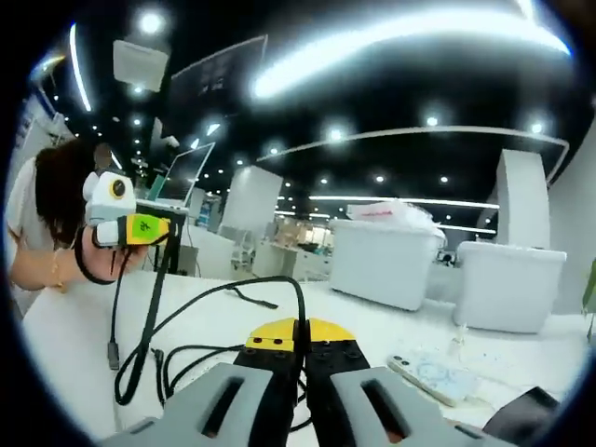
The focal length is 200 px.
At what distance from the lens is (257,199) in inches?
198.79

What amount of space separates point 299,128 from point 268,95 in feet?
2.993

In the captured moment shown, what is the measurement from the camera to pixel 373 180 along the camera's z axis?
4.666 metres

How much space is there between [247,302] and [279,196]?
5.533 meters

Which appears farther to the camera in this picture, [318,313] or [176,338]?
[318,313]

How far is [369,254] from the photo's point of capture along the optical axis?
65.0 cm

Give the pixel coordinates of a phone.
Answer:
(434, 374)

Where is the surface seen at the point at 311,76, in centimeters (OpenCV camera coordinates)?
(4.0, -196.1, 209.6)

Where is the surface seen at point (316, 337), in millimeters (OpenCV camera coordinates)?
(4, 53, 81)

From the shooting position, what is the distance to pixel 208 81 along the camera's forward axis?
563mm

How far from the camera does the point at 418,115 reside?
2.204 m

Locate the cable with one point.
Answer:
(301, 303)

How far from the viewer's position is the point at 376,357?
25.3 cm

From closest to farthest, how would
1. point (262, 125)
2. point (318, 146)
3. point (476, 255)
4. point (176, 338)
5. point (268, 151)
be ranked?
point (176, 338) < point (476, 255) < point (262, 125) < point (318, 146) < point (268, 151)

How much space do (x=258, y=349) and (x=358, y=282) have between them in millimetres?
654

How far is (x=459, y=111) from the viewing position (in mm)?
1734

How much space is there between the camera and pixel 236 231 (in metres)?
2.776

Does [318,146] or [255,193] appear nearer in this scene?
[318,146]

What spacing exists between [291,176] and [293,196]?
593 mm
